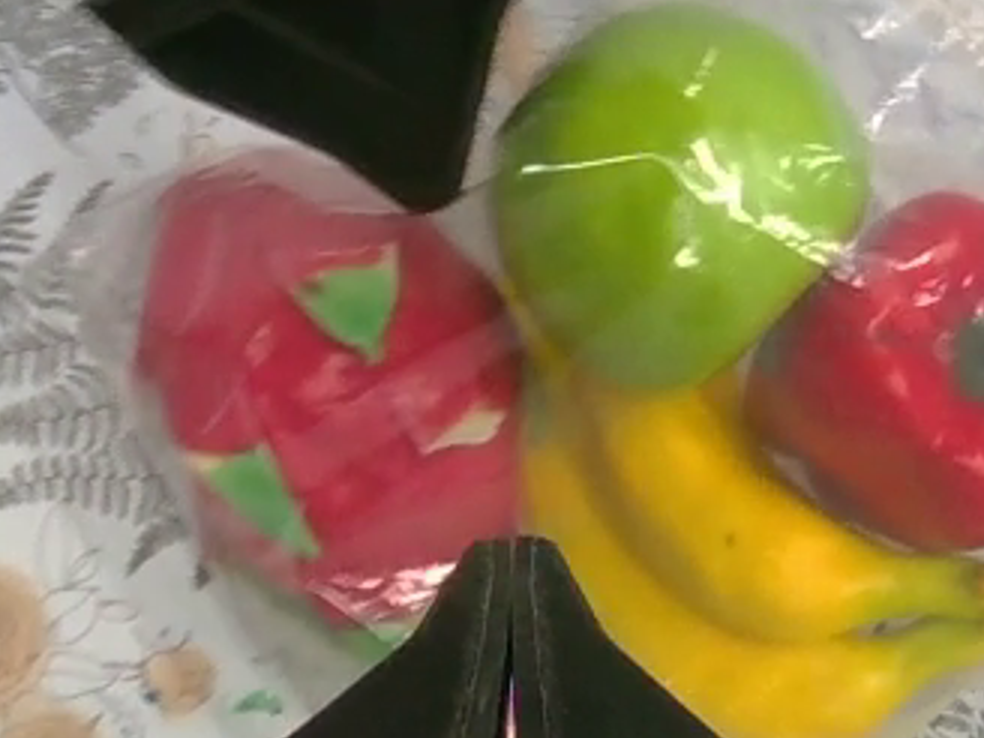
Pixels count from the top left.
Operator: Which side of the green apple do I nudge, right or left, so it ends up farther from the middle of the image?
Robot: left
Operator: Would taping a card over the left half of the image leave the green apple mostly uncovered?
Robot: yes
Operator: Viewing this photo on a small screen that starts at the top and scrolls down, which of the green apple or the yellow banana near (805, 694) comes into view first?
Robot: the green apple
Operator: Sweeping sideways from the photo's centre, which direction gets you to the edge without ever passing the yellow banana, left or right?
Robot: left
